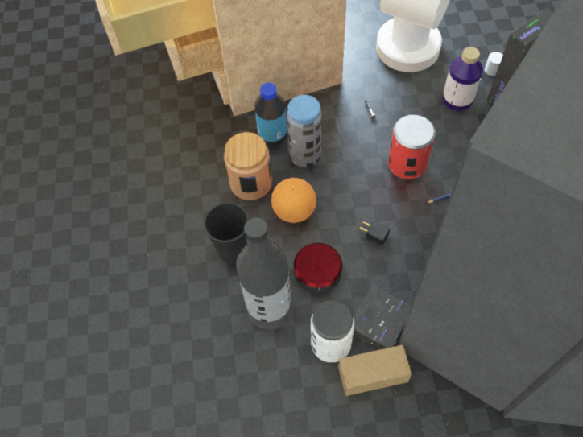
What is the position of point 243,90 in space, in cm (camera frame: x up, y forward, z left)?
(25.1, 127.4, 9.4)

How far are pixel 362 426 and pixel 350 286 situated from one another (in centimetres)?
23.7

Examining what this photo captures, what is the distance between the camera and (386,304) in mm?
1095

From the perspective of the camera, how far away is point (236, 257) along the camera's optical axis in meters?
1.15

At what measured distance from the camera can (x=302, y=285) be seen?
3.705 ft

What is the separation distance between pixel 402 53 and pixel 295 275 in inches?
21.32

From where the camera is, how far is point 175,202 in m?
1.24

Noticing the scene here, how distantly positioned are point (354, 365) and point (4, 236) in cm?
69.1

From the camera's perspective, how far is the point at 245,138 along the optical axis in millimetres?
1159

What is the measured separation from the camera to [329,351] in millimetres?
1022

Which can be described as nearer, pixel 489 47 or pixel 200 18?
pixel 200 18

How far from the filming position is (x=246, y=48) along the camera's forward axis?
1.18 m

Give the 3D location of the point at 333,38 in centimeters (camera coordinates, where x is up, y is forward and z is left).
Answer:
(34.3, 123.8, -8.0)

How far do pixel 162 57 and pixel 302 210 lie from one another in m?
0.52

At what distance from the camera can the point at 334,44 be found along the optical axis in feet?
4.11

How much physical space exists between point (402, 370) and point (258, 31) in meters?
0.63

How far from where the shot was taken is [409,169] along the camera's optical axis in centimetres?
120.9

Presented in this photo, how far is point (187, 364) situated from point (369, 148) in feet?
1.77

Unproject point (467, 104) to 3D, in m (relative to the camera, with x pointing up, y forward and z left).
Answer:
(0.229, 1.303, -0.352)
